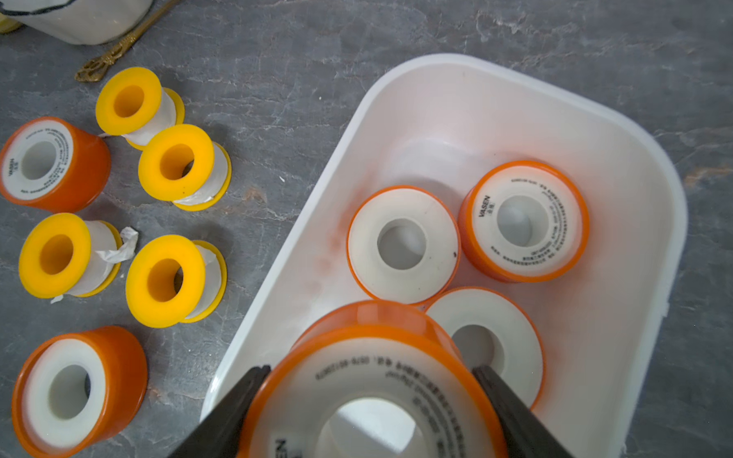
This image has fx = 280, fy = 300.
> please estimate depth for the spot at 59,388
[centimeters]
19.2
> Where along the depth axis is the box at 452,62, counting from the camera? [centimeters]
15.0
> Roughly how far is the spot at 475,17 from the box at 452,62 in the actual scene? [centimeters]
12.1
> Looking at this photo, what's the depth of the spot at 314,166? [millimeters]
219
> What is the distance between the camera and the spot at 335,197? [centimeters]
15.6
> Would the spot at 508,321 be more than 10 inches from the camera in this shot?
no
